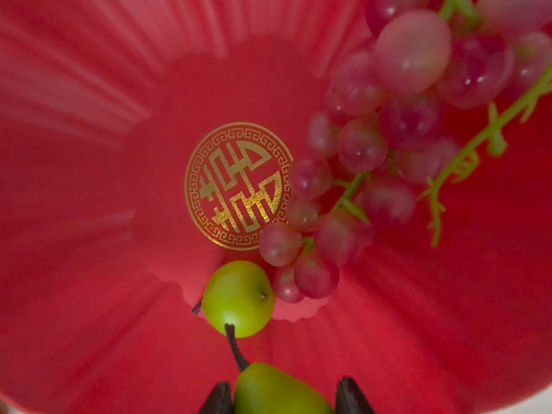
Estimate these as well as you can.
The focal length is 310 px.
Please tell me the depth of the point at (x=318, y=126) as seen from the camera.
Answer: 4.9 inches
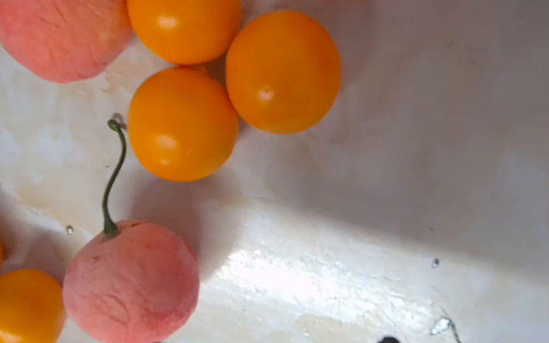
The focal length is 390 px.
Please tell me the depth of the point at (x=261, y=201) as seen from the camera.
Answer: 5.5 inches
